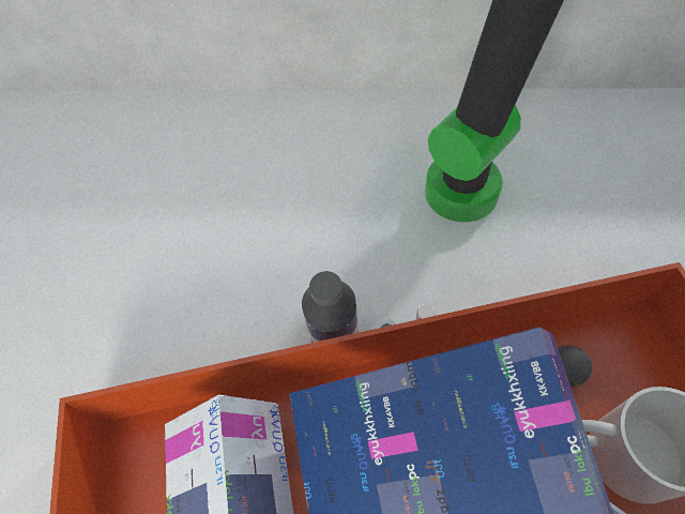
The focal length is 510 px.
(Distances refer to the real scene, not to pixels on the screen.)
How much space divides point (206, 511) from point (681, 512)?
409mm

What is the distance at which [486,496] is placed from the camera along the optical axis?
0.325 m

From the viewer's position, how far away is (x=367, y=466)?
0.367 m

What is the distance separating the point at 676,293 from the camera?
50.8cm

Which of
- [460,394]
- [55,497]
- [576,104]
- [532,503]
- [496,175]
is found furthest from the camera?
[576,104]

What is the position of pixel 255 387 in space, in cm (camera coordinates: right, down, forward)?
(-9.0, 13.4, 53.1)

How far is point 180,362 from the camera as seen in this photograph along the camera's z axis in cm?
55.8

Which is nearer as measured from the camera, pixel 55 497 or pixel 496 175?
pixel 55 497

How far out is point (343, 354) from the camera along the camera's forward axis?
0.508m

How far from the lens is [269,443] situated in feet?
1.468

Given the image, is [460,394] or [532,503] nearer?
[532,503]

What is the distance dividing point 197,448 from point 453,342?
0.273 metres

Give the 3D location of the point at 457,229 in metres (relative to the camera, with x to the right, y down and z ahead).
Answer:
(0.141, -0.033, 0.628)

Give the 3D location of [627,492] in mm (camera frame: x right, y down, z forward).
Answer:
(248, 204, 446)

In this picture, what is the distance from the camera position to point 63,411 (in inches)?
18.08

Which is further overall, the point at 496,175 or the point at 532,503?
the point at 496,175

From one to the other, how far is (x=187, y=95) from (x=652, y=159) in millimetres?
662

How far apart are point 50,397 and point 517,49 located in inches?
22.47

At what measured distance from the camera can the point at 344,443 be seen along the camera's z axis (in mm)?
379

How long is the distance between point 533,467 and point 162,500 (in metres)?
0.346

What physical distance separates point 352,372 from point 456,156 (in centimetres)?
25.4

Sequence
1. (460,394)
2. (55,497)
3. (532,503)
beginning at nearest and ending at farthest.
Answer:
(532,503) → (460,394) → (55,497)

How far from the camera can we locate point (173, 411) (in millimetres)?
526
